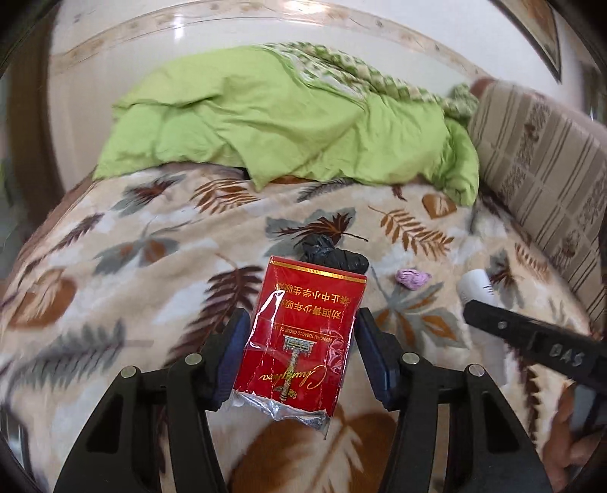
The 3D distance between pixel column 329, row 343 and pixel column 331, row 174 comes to 0.464 meters.
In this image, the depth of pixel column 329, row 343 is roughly 0.106 meters.
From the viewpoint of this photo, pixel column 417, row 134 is 0.494 meters away.
